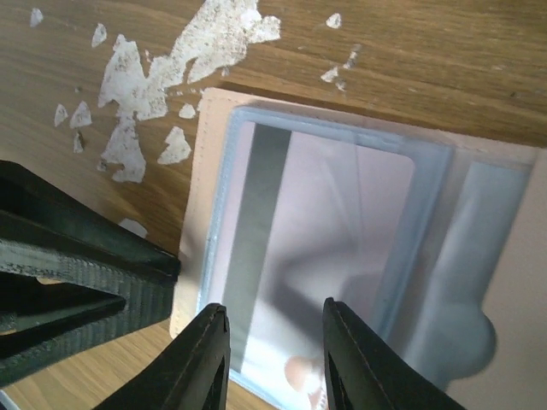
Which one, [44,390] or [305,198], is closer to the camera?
[305,198]

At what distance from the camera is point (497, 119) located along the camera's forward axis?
8.5 cm

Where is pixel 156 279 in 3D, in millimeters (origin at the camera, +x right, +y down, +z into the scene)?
(-39, 24, 110)

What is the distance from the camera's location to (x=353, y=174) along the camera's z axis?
94 mm

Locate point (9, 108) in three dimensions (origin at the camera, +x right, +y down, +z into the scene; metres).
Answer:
(-0.152, -0.056, 0.190)

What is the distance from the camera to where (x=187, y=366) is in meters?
0.062

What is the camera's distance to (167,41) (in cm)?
13.2

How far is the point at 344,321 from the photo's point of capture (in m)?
0.079

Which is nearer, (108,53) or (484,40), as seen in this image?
(484,40)

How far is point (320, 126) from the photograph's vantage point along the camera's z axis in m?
0.098

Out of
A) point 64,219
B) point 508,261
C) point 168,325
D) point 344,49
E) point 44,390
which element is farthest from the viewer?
point 44,390

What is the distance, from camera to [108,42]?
0.148 metres

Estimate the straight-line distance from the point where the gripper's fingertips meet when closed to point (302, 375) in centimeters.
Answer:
2.5

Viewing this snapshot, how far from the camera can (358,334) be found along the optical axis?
7.2 cm

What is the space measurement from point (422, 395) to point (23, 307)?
5.69 inches

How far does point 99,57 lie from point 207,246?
0.102 m

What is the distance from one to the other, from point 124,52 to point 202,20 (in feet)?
0.142

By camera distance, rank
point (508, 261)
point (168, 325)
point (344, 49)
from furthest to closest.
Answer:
point (168, 325) > point (344, 49) > point (508, 261)

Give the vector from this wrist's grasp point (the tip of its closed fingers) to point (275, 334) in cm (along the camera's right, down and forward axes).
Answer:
(0.0, 0.9, 1.3)

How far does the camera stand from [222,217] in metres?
0.118

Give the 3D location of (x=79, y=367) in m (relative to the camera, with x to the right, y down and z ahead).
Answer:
(-0.108, 0.090, 0.183)

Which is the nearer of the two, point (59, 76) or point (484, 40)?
point (484, 40)

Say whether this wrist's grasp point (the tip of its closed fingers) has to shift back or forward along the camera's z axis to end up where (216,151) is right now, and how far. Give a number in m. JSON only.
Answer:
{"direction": "forward", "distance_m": 0.030}

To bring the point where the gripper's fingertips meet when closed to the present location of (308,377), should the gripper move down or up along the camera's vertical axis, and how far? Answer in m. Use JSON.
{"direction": "down", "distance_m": 0.021}

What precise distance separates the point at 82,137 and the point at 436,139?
0.514 ft
